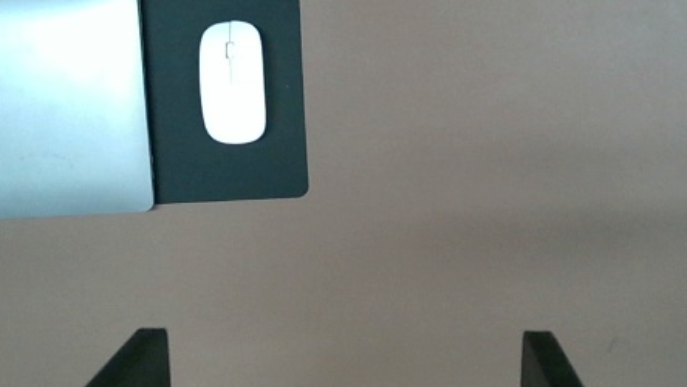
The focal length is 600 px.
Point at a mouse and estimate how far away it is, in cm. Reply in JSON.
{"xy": [231, 50], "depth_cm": 55.2}
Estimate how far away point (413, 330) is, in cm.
60.5
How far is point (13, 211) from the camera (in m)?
0.556
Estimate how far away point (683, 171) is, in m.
0.606
